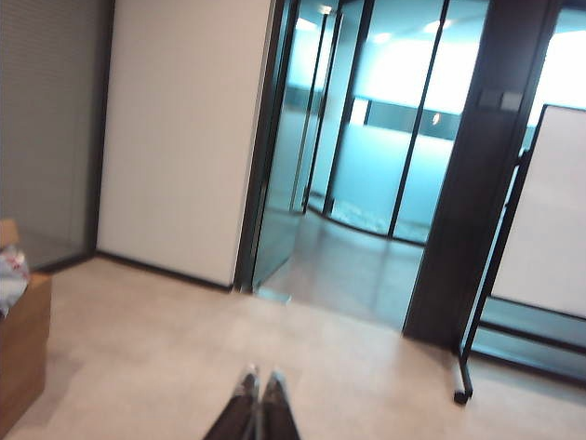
### distance the wheeled stand @ (546, 228) and the spot at (359, 161)
2.43 metres

### Is the camera closer to the wheeled stand @ (546, 228) than to the spot at (359, 161)?
yes

### The spot at (357, 115) to the spot at (125, 304), how far?
2.71 metres

### What is the depth value of the spot at (125, 304)?
2.27 metres

### From where the camera is, is the spot at (373, 136) the more distant one compared to the spot at (446, 272)?
yes

### Find the distance between the spot at (115, 289) and the camera.
2.42 metres

### What's the camera depth reading for the spot at (523, 148)?
2.04 metres

